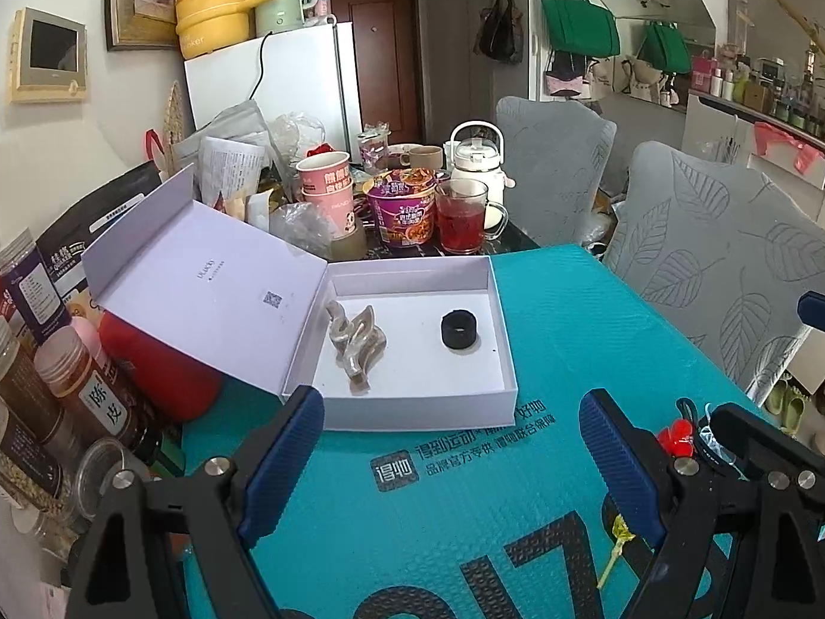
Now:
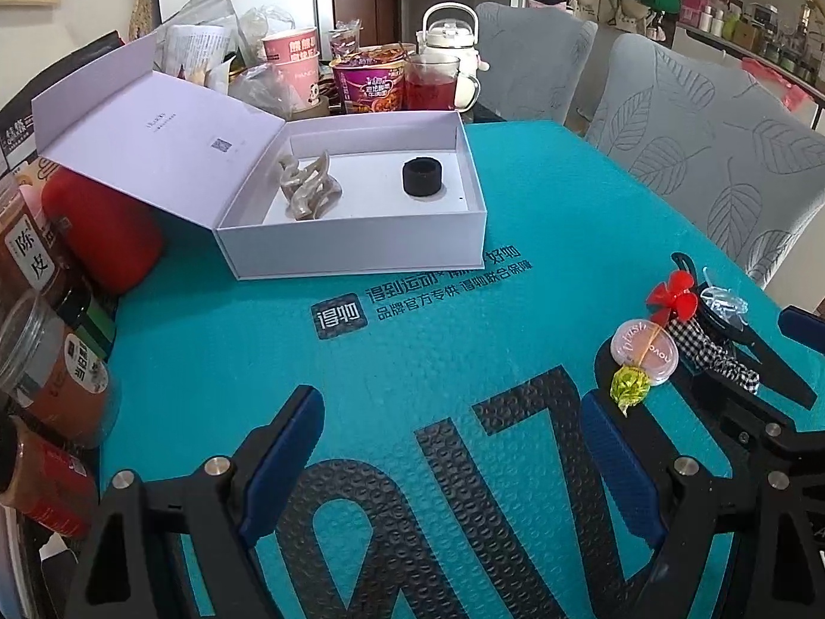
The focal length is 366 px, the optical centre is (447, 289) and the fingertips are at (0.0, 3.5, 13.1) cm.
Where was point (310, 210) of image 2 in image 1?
[360, 367]
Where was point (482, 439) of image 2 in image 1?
[510, 570]
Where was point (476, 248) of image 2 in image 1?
[508, 413]
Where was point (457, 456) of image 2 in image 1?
[491, 583]
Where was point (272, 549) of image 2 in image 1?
out of view
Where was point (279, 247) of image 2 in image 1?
[339, 412]
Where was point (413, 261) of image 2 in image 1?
[455, 424]
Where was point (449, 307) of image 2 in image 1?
[486, 463]
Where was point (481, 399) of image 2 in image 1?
[511, 541]
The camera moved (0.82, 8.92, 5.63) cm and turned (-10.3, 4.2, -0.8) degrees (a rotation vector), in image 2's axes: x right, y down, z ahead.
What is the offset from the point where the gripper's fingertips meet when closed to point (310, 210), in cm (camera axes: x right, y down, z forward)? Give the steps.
Match in image 1: (360, 367)
Lens distortion: too large to triangulate
Estimated depth ≈ 33.1 cm
Right of the camera ≈ -13.3 cm
Down from the camera ≈ -7.6 cm
Offset = (right, down, depth) - fingertips = (-13.3, -7.6, 33.1) - (0.0, 3.5, 13.1) = (-13.3, -11.1, 20.0) cm
Between the fingers? no
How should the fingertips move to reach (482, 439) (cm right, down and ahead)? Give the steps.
Match in image 1: (510, 570)
Lens distortion: too large to triangulate
Estimated depth ≈ 20.5 cm
Right of the camera ≈ 2.0 cm
Down from the camera ≈ 9.0 cm
Offset = (right, down, depth) - fingertips = (2.0, 9.0, 20.5) - (0.0, 3.5, 13.1) = (2.0, 5.5, 7.4) cm
Between the fingers? no
